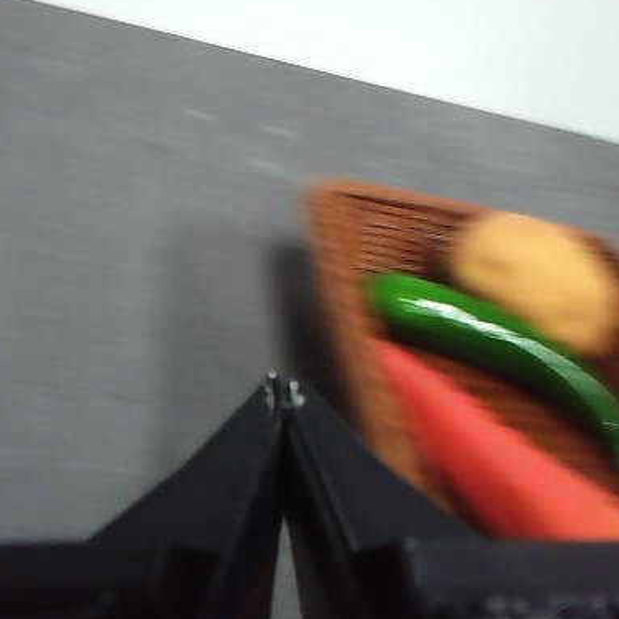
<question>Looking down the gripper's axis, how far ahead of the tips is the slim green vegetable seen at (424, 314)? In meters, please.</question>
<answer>0.217m</answer>
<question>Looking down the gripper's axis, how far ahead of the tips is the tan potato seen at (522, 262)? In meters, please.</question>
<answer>0.230m</answer>
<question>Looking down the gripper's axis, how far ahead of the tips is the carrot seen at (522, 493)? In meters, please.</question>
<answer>0.108m</answer>
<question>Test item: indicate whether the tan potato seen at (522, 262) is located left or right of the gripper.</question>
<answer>right</answer>
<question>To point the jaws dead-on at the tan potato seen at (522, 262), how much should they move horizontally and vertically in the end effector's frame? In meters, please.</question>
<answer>0.115m right, 0.060m down</answer>
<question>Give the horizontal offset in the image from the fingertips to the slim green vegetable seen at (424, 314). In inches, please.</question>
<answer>2.6in right</answer>
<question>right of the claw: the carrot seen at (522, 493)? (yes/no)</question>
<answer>yes</answer>
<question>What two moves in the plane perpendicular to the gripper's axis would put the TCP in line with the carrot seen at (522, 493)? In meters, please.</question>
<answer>0.082m right, 0.099m down</answer>
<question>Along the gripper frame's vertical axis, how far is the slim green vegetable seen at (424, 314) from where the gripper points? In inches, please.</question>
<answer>3.2in down</answer>
